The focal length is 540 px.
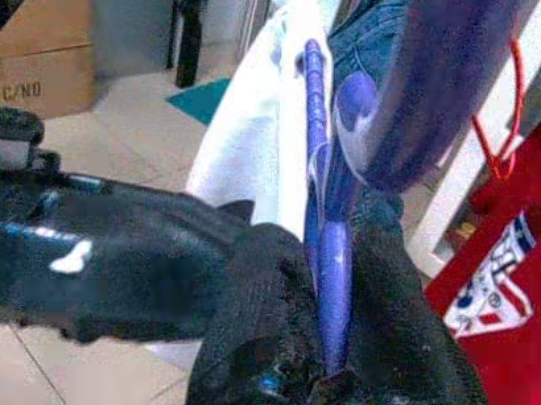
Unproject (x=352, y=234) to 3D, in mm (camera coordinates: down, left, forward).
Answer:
(5, -12, 79)

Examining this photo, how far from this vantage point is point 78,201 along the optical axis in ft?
0.391

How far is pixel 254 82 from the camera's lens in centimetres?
16.3

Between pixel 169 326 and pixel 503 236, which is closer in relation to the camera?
pixel 169 326

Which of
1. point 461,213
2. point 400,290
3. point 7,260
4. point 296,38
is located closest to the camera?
point 400,290

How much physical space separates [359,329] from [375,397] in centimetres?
1.0

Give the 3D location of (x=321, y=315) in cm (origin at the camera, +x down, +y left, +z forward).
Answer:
(1.5, -0.7, 6.9)

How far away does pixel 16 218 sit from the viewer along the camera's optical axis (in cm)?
11.4

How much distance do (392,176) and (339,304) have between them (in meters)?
0.023

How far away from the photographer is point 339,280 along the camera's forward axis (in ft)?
0.235

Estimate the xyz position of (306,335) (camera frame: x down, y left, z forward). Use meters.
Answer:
(0.016, -0.004, 0.065)

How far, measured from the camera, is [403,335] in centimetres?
6.4

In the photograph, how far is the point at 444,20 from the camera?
0.141 feet

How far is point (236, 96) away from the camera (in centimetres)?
16.6

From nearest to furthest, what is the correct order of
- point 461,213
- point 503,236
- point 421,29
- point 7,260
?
point 421,29, point 7,260, point 503,236, point 461,213

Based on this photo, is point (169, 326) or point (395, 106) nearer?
point (395, 106)

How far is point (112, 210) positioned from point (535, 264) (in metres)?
0.436

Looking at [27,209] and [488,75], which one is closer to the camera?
[488,75]

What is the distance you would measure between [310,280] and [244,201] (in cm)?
8.9

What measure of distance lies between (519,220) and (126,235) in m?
0.457

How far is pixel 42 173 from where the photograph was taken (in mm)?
142

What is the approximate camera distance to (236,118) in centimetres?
16.3
